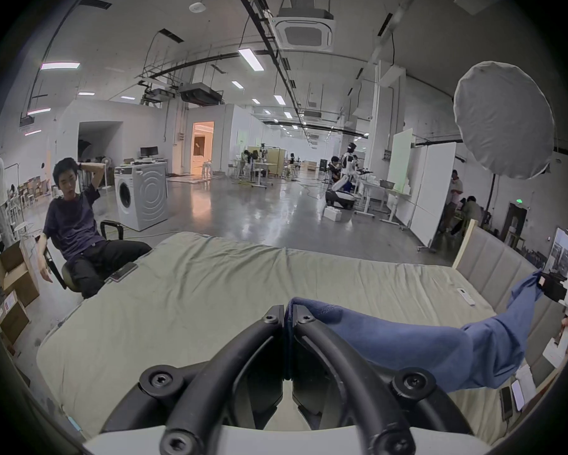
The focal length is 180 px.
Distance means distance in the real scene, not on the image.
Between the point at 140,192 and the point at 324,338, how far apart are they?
8.108ft

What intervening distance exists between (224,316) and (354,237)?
2.355 m

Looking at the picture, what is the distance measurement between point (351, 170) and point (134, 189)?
393.1cm

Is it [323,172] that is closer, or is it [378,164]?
[378,164]

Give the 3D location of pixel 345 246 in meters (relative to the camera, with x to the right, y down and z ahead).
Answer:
(0.784, 0.247, 2.192)

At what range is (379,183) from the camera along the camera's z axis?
3516 millimetres

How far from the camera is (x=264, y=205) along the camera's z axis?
360.2 cm

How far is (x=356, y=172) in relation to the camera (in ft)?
12.065

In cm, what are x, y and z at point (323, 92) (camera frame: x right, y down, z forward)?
(160.1, -564.3, 602.4)

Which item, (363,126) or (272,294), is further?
(363,126)

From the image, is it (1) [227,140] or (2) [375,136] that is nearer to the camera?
(2) [375,136]

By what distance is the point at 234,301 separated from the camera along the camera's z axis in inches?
23.05

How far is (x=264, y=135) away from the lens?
266.03 inches

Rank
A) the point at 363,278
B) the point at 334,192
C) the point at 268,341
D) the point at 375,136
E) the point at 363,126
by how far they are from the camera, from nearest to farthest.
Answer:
the point at 268,341 → the point at 363,278 → the point at 334,192 → the point at 375,136 → the point at 363,126

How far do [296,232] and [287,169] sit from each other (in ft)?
15.751

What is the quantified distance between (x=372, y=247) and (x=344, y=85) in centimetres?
661.9

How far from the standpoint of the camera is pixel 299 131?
21.214ft

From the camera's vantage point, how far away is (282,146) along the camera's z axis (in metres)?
6.740

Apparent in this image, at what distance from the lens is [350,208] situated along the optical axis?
3956 mm

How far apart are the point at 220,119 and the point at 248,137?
1.464 metres

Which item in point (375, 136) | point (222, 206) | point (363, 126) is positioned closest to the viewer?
point (222, 206)

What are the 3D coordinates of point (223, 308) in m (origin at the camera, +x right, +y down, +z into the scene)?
(-0.205, 0.275, 0.546)

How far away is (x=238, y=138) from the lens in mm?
6489
